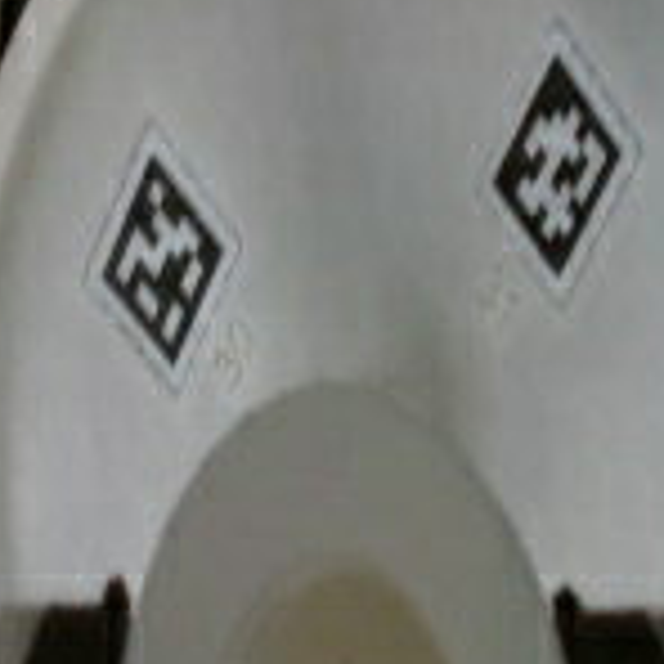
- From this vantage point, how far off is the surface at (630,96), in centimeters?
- About 15.9 centimeters from the camera.
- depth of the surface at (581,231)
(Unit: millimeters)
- Roughly 164 millimeters.
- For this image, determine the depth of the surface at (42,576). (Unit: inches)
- 6.7 inches from the camera.
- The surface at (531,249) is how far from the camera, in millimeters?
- It's 164 millimeters away.
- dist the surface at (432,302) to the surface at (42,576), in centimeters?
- Close to 10.1 centimeters.
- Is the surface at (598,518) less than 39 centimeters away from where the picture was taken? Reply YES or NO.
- YES
